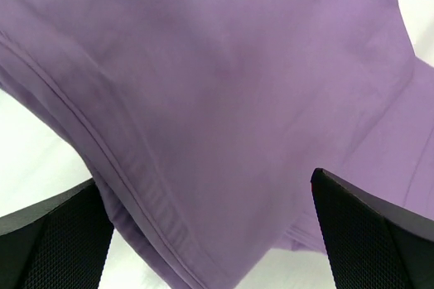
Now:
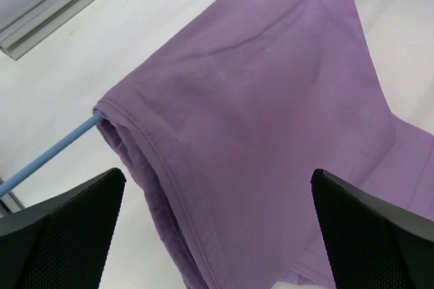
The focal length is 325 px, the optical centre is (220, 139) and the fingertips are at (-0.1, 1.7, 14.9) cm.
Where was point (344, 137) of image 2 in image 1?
[352, 72]
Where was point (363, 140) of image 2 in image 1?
[375, 76]
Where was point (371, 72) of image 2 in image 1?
out of view
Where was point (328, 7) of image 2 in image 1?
out of view
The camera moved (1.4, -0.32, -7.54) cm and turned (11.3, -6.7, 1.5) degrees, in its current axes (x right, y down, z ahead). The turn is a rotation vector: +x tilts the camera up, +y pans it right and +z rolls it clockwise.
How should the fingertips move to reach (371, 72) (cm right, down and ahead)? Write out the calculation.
Match in image 1: out of view, so can't triangulate
Depth by eye ≈ 31.5 cm
Right of the camera = (x - centre x) * depth / focal length = (371 - 220) * 31.5 / 325 = 14.6 cm
Down from the camera = (y - centre y) * depth / focal length = (72 - 139) * 31.5 / 325 = -6.5 cm
Offset = (right, down, depth) - fingertips = (14.6, -6.5, 31.5) - (-0.1, 1.7, 14.9) = (14.7, -8.2, 16.6) cm
Would closing now pinch that exact spot? no
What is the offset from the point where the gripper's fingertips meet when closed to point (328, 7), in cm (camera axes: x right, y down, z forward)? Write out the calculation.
Match in image 1: out of view, so can't triangulate
Depth by eye ≈ 28.3 cm
Right of the camera = (x - centre x) * depth / focal length = (328 - 220) * 28.3 / 325 = 9.4 cm
Down from the camera = (y - centre y) * depth / focal length = (7 - 139) * 28.3 / 325 = -11.5 cm
Offset = (right, down, depth) - fingertips = (9.4, -11.5, 28.3) - (-0.1, 1.7, 14.9) = (9.5, -13.2, 13.4) cm
Would closing now pinch that exact spot? no
